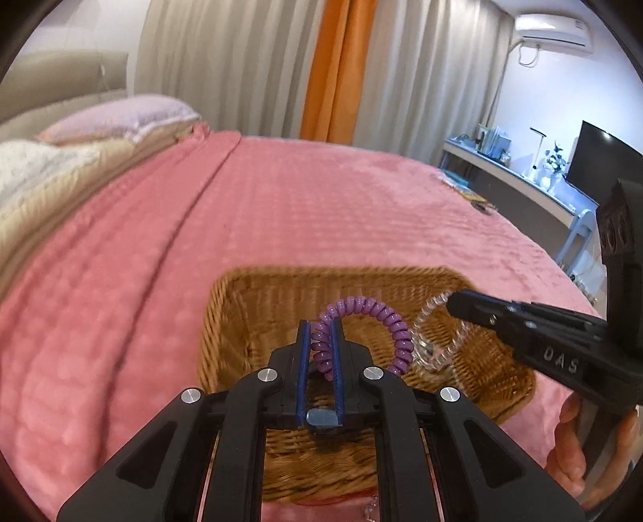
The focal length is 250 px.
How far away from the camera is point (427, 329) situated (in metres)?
0.267

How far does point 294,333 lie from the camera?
23.8 centimetres

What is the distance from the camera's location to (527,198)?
1.304 metres

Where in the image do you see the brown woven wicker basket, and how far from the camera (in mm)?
(241, 297), 220 mm

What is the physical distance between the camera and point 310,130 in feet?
5.479

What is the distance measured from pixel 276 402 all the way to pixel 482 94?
272.9 centimetres

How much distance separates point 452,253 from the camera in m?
0.438

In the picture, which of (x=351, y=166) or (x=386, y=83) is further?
(x=386, y=83)

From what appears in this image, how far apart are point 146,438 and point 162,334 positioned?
7.83 inches

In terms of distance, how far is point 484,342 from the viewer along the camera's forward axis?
0.732 ft

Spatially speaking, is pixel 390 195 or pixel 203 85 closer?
pixel 390 195

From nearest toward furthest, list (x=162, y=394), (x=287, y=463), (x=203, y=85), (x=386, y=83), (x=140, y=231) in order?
(x=287, y=463) < (x=162, y=394) < (x=140, y=231) < (x=203, y=85) < (x=386, y=83)

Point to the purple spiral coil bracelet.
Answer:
(372, 317)

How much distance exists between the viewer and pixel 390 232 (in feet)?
1.515

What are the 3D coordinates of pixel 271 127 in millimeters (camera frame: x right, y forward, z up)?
(-367, 1592, 1019)

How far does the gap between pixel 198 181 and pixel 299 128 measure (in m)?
1.401

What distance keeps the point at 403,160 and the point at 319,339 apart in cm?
133.0

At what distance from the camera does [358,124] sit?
67.55 inches

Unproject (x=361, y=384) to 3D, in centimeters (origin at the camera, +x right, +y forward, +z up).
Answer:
(1.3, 7.6, -4.0)
